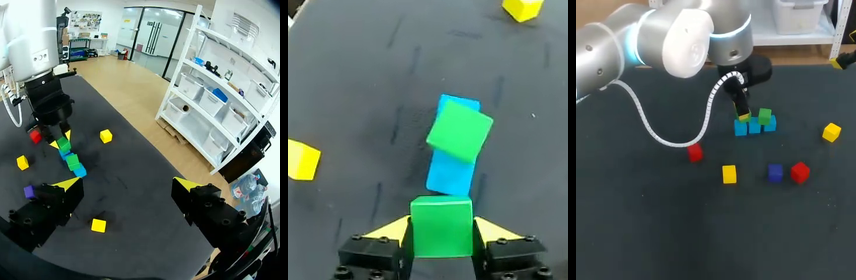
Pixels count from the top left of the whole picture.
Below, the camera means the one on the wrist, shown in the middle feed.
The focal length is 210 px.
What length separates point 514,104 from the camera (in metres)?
0.178

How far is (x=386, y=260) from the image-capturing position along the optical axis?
0.217 ft

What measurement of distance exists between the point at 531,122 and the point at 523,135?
0.015 m

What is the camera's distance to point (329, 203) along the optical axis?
184mm

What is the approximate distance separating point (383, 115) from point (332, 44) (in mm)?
119

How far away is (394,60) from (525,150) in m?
0.150

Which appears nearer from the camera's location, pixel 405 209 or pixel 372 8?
pixel 405 209

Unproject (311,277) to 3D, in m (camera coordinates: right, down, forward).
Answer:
(-0.130, 0.150, 0.172)

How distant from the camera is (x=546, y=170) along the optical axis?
0.164m

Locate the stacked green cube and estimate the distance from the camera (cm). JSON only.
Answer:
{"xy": [459, 132], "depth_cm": 12.1}

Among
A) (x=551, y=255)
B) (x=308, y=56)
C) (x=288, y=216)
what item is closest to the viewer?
(x=551, y=255)

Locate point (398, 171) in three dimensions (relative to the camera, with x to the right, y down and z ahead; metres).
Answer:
(-0.025, 0.027, 0.181)

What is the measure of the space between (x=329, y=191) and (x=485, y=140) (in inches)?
5.99

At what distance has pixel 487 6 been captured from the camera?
0.201 meters

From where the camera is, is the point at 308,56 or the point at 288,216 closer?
the point at 288,216

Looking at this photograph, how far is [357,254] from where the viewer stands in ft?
0.220

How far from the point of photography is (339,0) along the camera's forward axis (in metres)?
0.233

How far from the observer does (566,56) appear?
179 millimetres

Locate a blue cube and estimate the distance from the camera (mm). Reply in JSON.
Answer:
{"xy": [449, 174], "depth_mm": 146}
